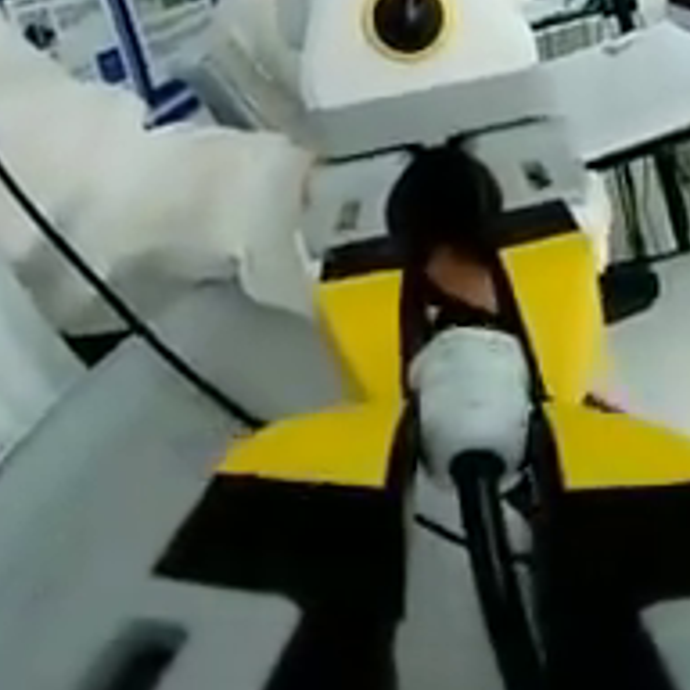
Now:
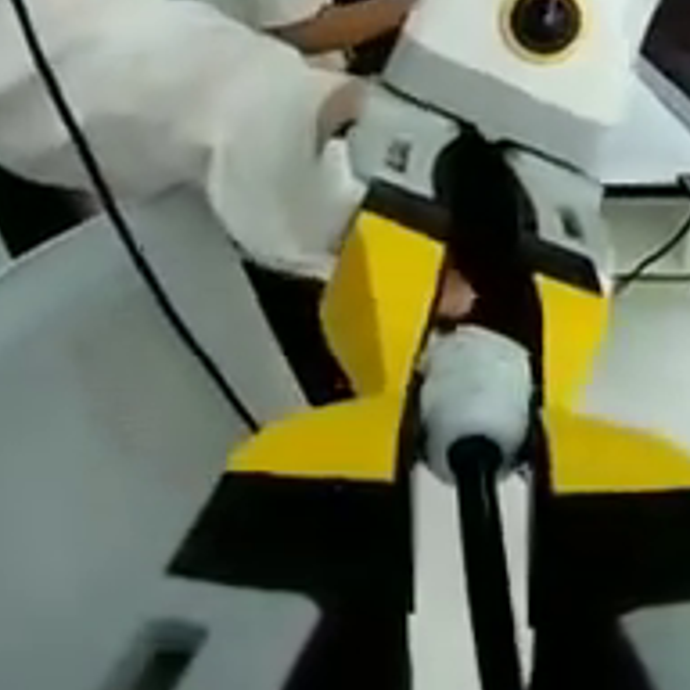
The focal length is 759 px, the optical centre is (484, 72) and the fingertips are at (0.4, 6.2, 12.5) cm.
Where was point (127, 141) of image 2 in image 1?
[151, 271]
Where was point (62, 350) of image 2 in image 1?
[160, 446]
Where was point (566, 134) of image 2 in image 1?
[504, 96]
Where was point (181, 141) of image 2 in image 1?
[206, 256]
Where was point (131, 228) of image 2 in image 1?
[163, 341]
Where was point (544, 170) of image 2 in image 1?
[500, 140]
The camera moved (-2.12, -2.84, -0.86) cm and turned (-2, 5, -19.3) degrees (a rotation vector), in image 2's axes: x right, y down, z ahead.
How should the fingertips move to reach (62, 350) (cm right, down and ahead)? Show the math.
Match in image 1: (160, 446)
Lens distortion: large, but it mostly cancels out here
With the camera's turn undone = (160, 446) rotated by (2, -5, 19.3) degrees = (-22, 289)
Shift in x = -22 − 62 = -84 px
Pixels from centre = -22 − 484 = -506 px
Depth = (focal length × move right − pixels from centre × move ahead) / shift = (759 × (-2.12) − (-506) × (-0.86)) / (-84) = (-1609.08 − 435.16) / (-84) = -2044.24 / (-84) = 24.3 cm
Right of the camera ≈ -16.1 cm
Down from the camera ≈ 10.6 cm
From the fingertips = (right, down, depth) − fingertips = (-16.1, 10.6, 24.3) − (0.4, 6.2, 12.5) = (-16.5, 4.4, 11.8) cm
Would the fingertips close on that exact spot? no
